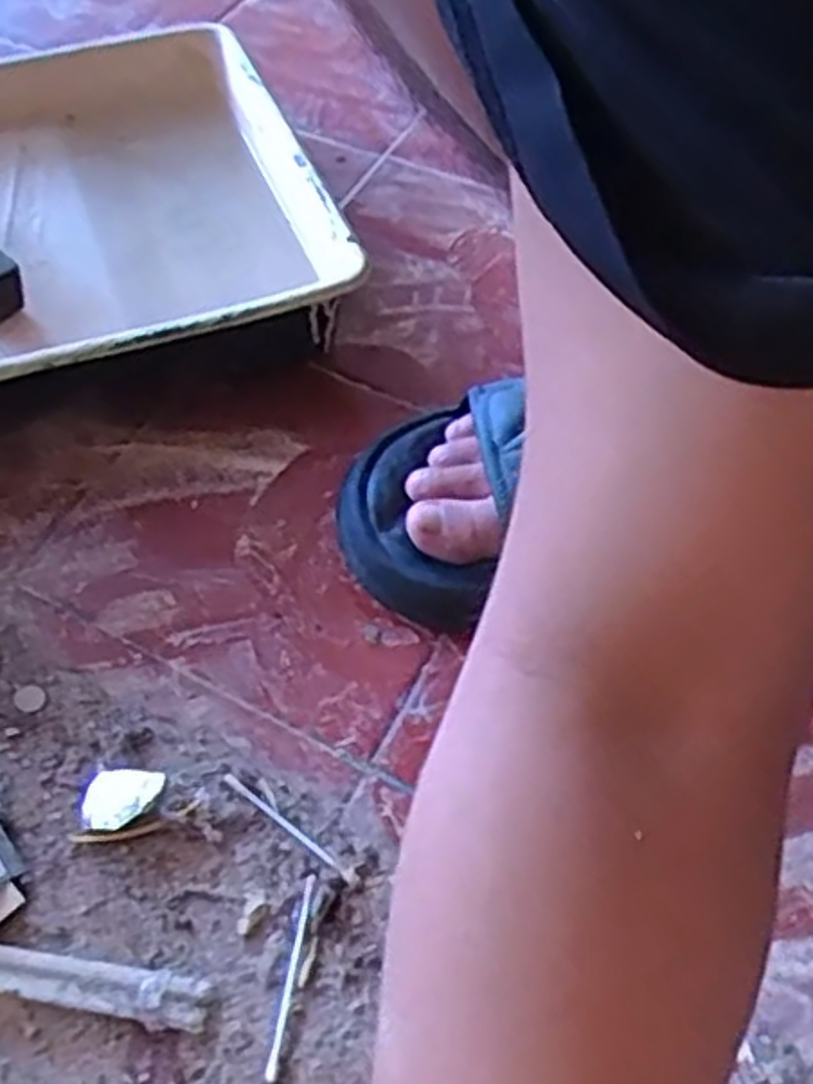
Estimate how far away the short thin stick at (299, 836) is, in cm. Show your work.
Opposite edges: (223, 775), (357, 883)
Real span ~ 7.2 cm
Span in the image = sqrt((357 - 223)**2 + (883 - 775)**2) = 172 px
Focal length ~ 1080 px
Depth = focal length * real span / span in the image = 1080 * 7.2 / 172 = 45.2 cm
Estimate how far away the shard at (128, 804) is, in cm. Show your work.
Opposite edges: (82, 799), (158, 799)
Real span ~ 3.2 cm
Span in the image = 158 - 82 = 76 px
Depth = focal length * real span / span in the image = 1080 * 3.2 / 76 = 45.5 cm
